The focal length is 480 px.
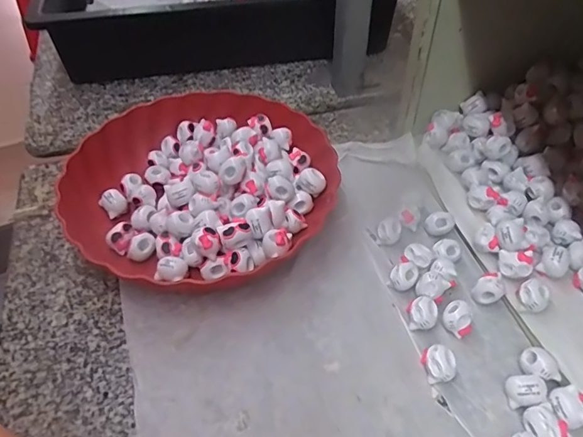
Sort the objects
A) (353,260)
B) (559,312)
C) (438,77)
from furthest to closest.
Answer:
(438,77) > (353,260) > (559,312)

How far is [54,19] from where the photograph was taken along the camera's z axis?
54.5cm

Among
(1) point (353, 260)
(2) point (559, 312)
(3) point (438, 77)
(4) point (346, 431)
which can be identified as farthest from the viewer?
(3) point (438, 77)

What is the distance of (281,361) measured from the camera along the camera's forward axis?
1.176ft

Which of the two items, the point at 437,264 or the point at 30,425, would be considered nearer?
the point at 30,425

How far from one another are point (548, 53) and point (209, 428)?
0.461m

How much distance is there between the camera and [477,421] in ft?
1.081

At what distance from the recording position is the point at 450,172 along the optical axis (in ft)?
1.510

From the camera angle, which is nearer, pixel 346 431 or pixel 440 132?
pixel 346 431

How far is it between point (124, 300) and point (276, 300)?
0.126 meters

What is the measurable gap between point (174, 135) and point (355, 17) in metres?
0.236

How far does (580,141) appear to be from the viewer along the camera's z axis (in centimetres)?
45.7

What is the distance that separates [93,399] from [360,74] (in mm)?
446

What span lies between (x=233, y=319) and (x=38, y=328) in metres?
0.156

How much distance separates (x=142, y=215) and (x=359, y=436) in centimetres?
26.2

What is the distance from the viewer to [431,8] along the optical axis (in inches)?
16.41

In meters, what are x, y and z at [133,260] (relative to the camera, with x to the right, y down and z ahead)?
(-0.139, 0.037, 0.421)

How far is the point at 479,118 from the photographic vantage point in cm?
47.2

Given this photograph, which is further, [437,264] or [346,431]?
[437,264]

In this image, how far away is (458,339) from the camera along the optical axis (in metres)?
0.371

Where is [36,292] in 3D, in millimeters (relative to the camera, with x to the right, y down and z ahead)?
(-215, 63, 404)

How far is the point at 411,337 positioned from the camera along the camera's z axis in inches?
14.51

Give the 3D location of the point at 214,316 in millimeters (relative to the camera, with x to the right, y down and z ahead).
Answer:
(-61, 79, 383)
